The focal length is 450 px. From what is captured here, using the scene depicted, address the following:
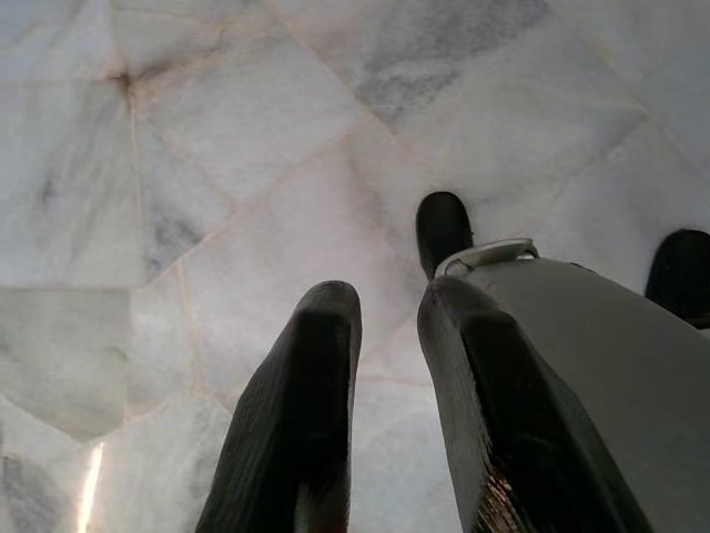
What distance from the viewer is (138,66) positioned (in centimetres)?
68.2

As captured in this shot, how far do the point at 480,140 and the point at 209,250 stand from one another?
0.430 m

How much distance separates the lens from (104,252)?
72.4cm

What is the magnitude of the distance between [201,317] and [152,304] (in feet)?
0.279

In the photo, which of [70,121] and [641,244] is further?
[70,121]

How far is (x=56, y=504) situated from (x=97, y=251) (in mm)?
464

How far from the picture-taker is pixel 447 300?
81 millimetres

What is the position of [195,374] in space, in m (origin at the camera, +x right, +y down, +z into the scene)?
(-0.259, 0.176, 0.717)

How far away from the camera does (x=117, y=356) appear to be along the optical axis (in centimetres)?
73.9

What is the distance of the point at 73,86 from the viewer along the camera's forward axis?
70.4cm

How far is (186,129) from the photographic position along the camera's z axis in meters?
0.679

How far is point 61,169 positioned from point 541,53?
0.743m

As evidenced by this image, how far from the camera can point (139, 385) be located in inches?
29.02

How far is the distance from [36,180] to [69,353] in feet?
0.956

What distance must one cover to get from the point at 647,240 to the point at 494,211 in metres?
0.205

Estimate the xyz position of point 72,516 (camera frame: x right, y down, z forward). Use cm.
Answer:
(-50.1, 44.4, 78.9)

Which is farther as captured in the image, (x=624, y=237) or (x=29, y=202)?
(x=29, y=202)

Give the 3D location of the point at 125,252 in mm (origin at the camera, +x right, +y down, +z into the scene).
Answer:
(-370, -18, 717)

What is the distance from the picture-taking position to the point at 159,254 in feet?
2.320

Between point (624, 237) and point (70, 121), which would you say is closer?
point (624, 237)

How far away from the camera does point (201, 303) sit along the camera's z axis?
2.309 ft
